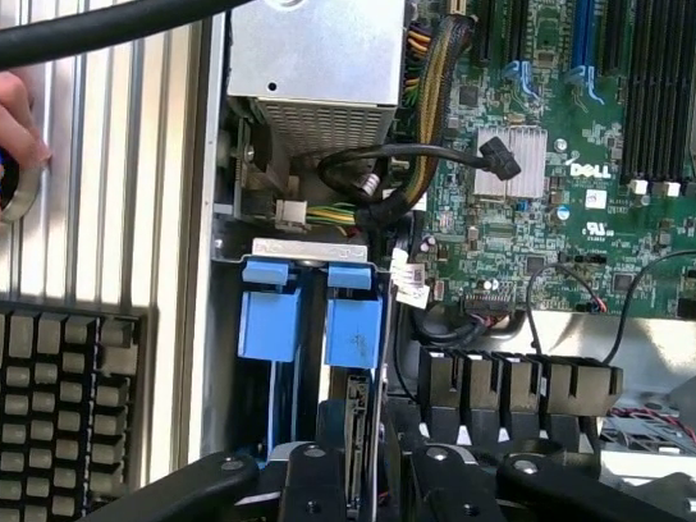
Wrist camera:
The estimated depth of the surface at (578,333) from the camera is 0.35 metres.
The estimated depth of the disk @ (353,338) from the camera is 0.19 metres.
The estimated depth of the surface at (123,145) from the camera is 0.35 metres.
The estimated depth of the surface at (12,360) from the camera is 0.32 metres.
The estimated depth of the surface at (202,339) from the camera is 0.18 metres.
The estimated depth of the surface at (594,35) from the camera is 0.33 metres.
